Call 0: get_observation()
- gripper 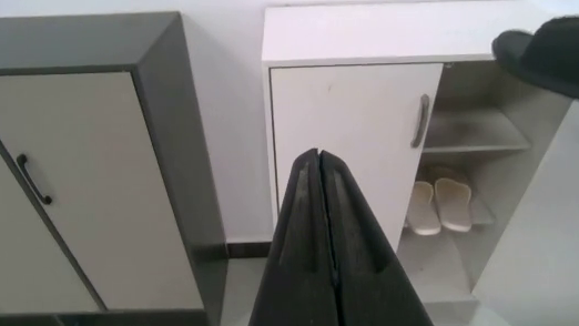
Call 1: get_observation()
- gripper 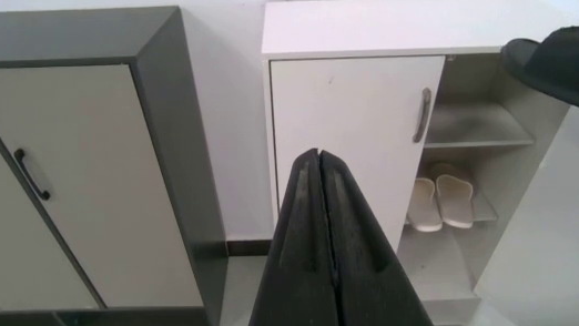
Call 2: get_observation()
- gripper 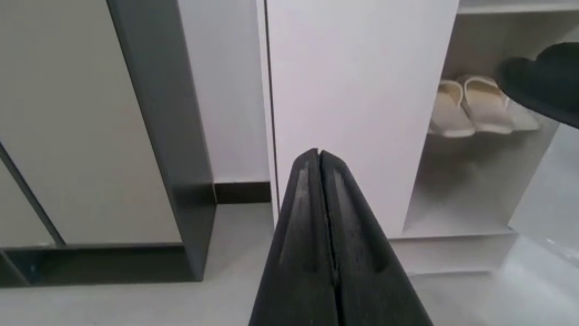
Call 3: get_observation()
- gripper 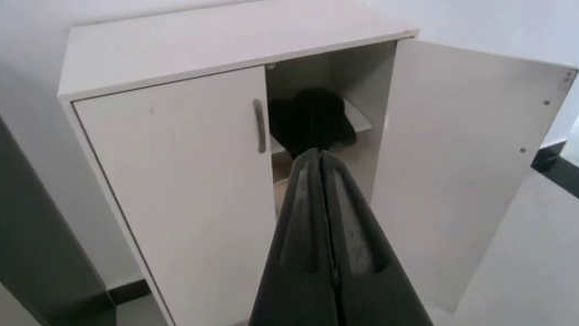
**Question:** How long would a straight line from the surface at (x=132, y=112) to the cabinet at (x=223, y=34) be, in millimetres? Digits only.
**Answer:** 205

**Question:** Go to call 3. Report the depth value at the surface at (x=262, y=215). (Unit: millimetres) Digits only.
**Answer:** 748

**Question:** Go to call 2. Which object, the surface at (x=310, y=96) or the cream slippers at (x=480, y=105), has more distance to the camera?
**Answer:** cream slippers at (x=480, y=105)

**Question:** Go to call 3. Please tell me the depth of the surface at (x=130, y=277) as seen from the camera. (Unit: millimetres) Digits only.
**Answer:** 1152

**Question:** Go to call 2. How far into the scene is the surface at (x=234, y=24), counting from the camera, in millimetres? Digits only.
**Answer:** 840

